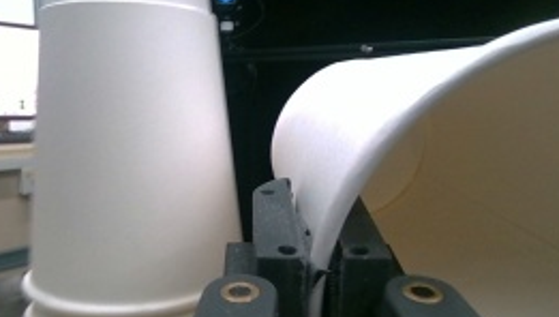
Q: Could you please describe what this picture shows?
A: A dark two-jawed gripper has the rim of a tilted white cup between its jaws, with more white cups stacked upside down on the left.
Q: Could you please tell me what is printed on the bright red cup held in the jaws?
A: The cup is white, not red.
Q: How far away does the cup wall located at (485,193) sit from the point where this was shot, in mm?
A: It's about 189 mm away.
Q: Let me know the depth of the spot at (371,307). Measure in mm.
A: Estimated at 78 mm.
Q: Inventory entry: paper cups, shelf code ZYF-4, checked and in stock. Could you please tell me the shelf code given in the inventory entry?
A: The shelf code is ZYF-4.
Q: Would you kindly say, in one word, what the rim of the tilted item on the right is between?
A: Jaws
